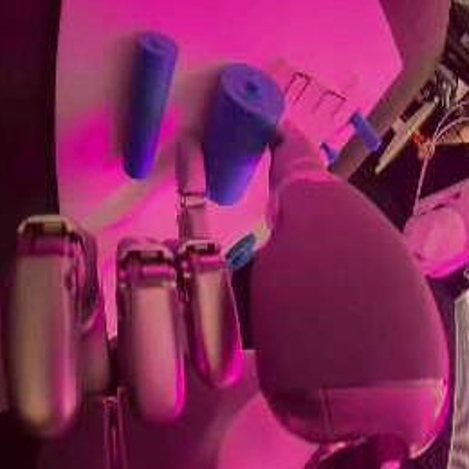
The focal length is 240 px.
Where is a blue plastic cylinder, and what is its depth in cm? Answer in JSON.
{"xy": [156, 56], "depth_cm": 6.7}
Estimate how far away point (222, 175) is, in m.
0.135
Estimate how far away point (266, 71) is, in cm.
12.8
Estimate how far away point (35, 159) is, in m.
0.076
